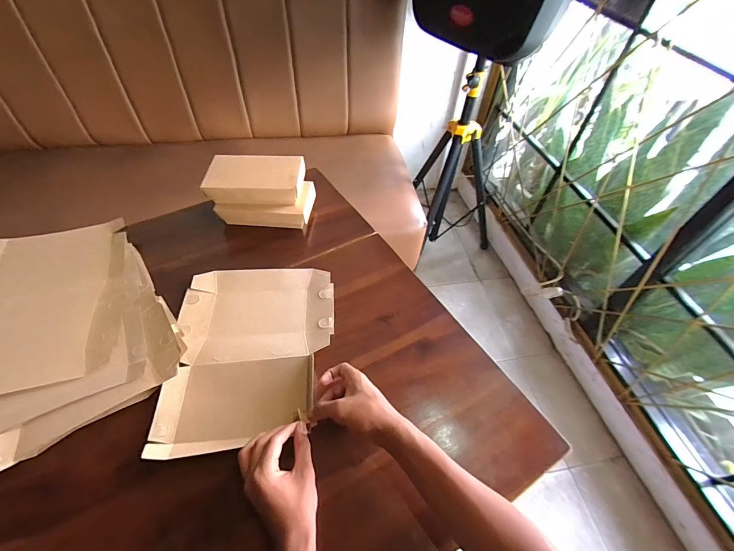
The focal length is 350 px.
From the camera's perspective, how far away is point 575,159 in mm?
1417

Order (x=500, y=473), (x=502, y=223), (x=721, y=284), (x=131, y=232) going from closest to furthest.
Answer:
(x=500, y=473)
(x=131, y=232)
(x=721, y=284)
(x=502, y=223)

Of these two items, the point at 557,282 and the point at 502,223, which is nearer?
the point at 557,282

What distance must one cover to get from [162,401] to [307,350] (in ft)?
0.69

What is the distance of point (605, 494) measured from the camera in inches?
43.41

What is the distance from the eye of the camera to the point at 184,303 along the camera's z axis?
0.60 meters

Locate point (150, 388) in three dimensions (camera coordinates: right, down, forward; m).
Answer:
(-0.309, 0.161, 0.499)

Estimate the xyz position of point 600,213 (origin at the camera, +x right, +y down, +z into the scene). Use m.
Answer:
(0.866, -0.230, 1.299)

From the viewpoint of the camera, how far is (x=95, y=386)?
49.5 centimetres

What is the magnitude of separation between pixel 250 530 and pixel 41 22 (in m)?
1.56

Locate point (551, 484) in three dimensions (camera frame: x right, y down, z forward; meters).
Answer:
(0.596, 0.675, 1.126)

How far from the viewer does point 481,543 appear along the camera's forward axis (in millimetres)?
361

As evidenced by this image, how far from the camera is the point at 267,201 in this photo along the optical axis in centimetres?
69.1

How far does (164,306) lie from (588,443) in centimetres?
138.5

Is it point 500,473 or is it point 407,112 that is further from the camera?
point 407,112

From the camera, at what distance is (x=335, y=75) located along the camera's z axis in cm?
132.3

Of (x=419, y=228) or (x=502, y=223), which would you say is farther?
(x=502, y=223)

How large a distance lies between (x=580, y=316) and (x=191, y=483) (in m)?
1.33

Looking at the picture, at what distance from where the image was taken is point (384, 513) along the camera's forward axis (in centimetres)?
45.0

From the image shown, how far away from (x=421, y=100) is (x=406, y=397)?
1.59m

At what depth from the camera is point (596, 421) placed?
1272 mm

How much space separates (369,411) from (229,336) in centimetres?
27.8

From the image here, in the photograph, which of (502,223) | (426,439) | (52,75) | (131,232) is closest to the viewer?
(426,439)
